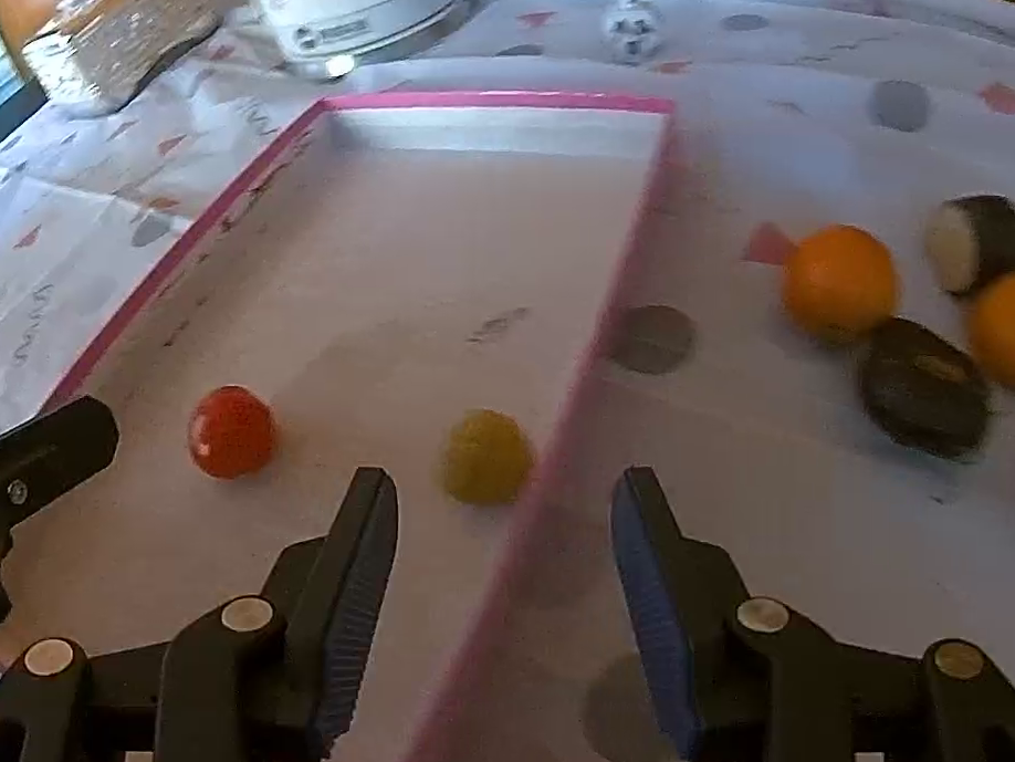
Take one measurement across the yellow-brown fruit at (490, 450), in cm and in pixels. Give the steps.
True span: about 2.8 cm
Opposite edges: (474, 506), (502, 412)
Span in pixels = sqrt((502 - 474)^2 + (506 - 412)^2) = 98 px
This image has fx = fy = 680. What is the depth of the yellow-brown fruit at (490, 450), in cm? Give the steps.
Distance from the camera = focal length * true span / span in pixels = 680 * 2.8 / 98 = 19.4 cm
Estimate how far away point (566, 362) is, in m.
0.219
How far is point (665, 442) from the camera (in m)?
0.195
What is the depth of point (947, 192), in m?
0.247
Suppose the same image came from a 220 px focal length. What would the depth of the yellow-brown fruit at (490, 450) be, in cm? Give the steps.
Distance from the camera = focal length * true span / span in pixels = 220 * 2.8 / 98 = 6.3 cm
